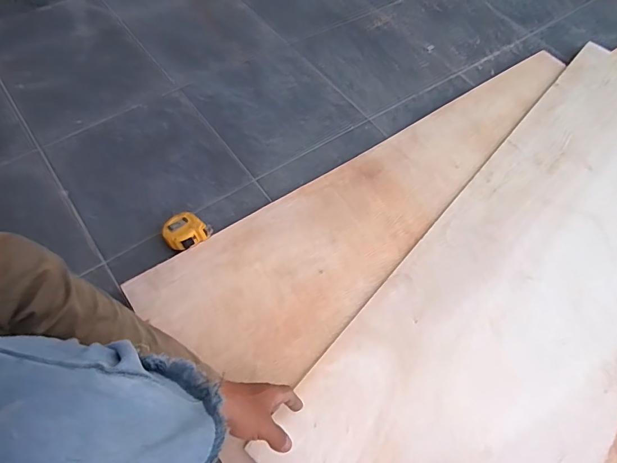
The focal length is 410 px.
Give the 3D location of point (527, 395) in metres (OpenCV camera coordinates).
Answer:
(0.333, 0.249, 0.618)

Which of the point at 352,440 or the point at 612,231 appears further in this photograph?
the point at 612,231

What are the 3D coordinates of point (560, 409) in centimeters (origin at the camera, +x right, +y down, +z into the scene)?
(38.0, 26.9, 61.2)

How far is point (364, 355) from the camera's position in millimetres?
628

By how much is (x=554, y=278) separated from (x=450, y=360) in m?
0.262

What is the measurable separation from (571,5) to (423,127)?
2.690ft

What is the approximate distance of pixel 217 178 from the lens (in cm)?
78.3

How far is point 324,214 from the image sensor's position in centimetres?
75.1

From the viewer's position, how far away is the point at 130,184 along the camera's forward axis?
2.495 ft

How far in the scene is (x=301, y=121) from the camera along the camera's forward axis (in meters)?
0.880

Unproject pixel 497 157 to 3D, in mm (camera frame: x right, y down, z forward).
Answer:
(399, -156, 857)

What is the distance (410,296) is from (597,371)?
31.2 cm

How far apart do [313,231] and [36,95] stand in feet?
2.187

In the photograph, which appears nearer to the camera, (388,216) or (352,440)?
(352,440)

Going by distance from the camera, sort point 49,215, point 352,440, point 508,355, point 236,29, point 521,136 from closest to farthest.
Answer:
1. point 352,440
2. point 508,355
3. point 49,215
4. point 521,136
5. point 236,29

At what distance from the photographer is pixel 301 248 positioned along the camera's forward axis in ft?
2.327

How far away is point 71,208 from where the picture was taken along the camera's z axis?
0.733 meters

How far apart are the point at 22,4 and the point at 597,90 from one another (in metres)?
1.476

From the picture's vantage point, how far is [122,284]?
0.646m

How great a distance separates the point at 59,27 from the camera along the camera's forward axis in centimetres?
100.9

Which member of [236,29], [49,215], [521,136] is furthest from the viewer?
[236,29]

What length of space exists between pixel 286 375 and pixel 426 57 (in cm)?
88.0

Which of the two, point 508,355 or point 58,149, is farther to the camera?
point 58,149
